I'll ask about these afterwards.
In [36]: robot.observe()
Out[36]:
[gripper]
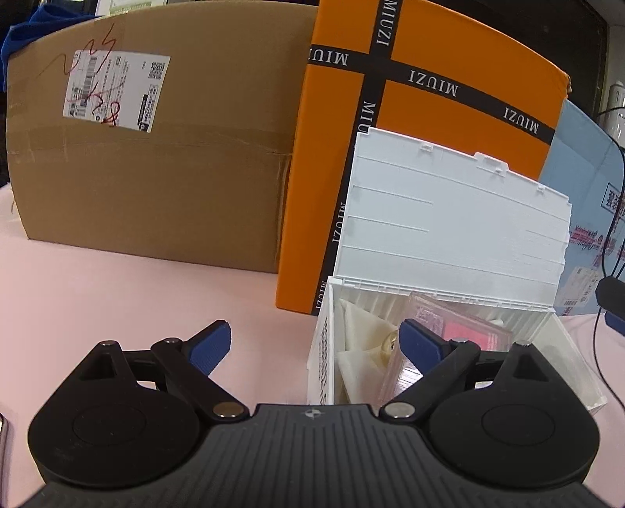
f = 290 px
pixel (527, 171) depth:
18.5 cm.
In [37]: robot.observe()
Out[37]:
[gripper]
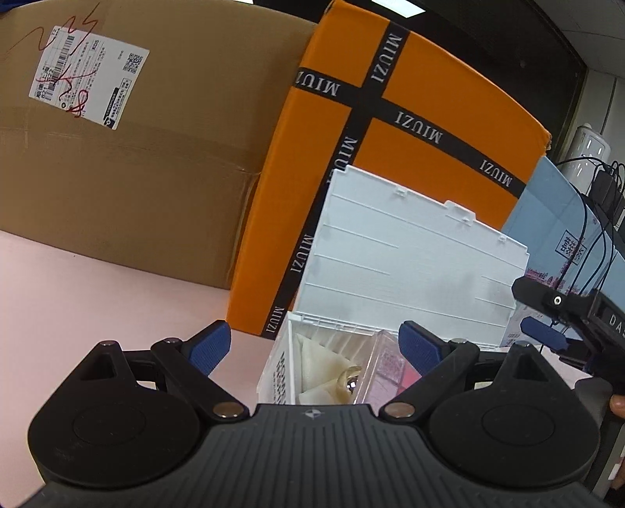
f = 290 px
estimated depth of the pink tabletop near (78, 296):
22.2 cm.
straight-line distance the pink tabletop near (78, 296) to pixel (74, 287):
1.7 cm.
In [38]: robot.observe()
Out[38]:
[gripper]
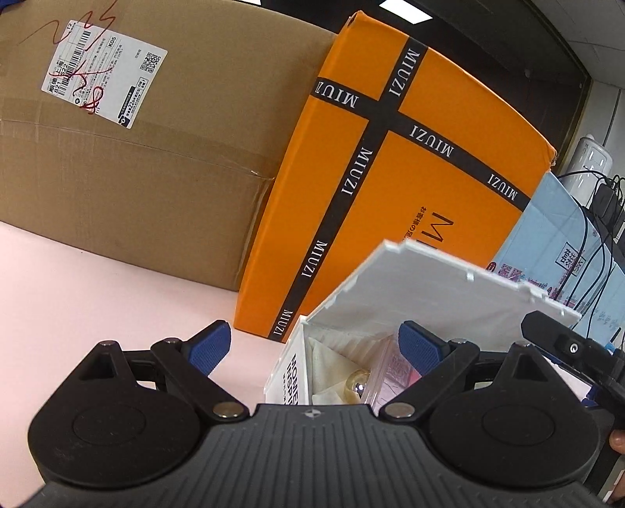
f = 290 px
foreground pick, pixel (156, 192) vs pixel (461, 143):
Pixel (461, 143).
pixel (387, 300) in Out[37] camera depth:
20.0 cm.
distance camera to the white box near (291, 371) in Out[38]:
17.9 cm.
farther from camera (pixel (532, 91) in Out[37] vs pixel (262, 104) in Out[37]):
Pixel (532, 91) in Out[37].
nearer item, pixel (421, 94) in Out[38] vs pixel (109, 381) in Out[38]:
Pixel (109, 381) in Out[38].
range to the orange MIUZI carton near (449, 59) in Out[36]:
14.9 cm.
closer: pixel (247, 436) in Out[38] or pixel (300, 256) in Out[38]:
Pixel (247, 436) in Out[38].
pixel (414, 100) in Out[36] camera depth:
17.0 cm.
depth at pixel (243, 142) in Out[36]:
24.4 cm.
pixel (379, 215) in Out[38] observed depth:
21.3 cm.
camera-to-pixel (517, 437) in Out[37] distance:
4.1 cm.
